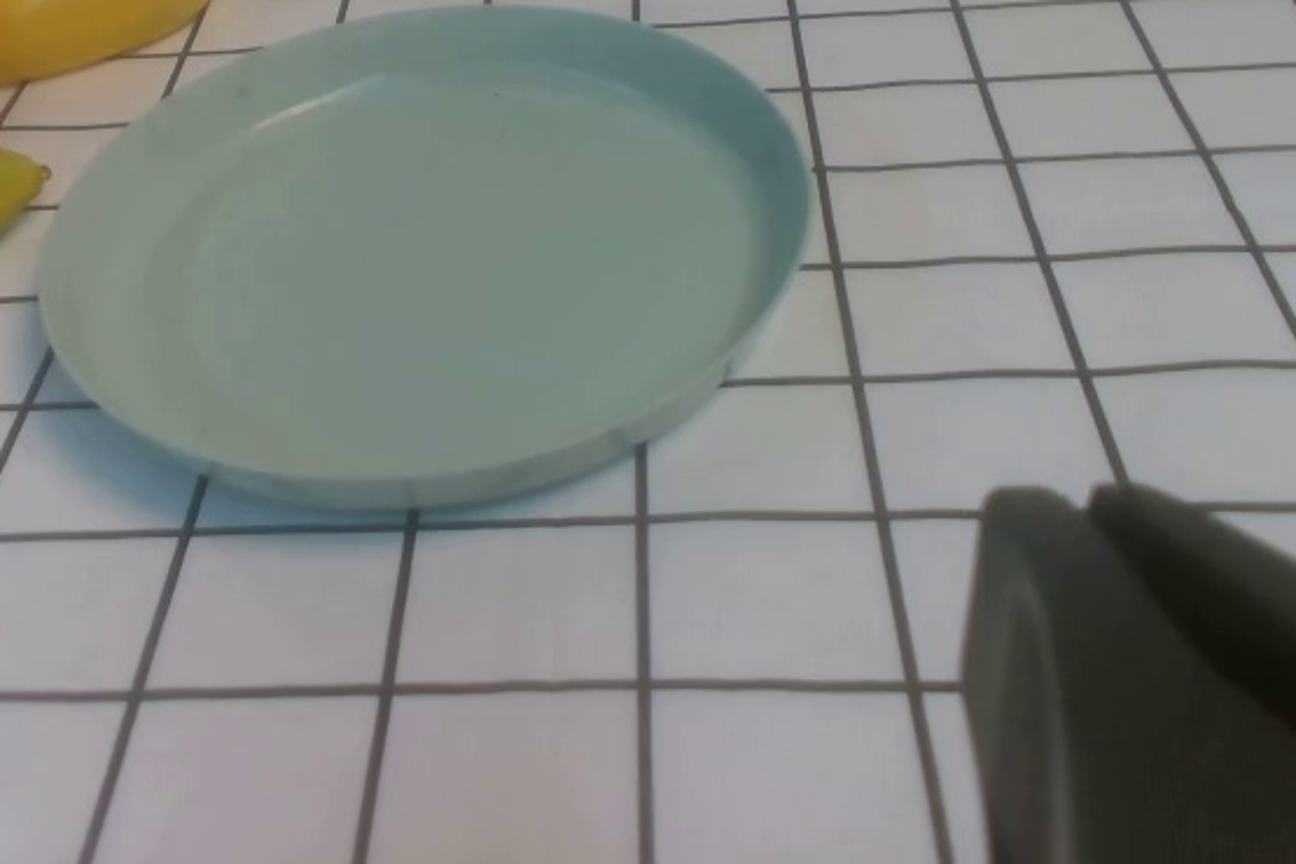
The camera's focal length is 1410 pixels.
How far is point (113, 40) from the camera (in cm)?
46.3
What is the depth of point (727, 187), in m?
0.38
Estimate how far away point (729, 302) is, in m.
0.34
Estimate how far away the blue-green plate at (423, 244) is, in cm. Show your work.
True size ~ 18.8 cm
Edges: (40, 258), (802, 258)
Size in the image = 802 - 40 = 762 px
Depth = focal length * true size / size in the image = 1410 * 18.8 / 762 = 34.8 cm
